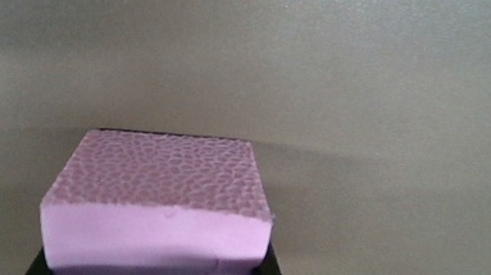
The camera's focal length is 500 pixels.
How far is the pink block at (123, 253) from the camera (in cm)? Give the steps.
Real size ≈ 5.6 cm
Edges: (45, 253), (264, 253)
Size in the image = 264 - 45 = 219 px
Distance from the camera = focal length × real size / size in the image = 500 × 5.6 / 219 = 12.8 cm
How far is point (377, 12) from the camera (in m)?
0.170
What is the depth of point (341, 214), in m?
0.187
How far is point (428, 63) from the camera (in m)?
0.173
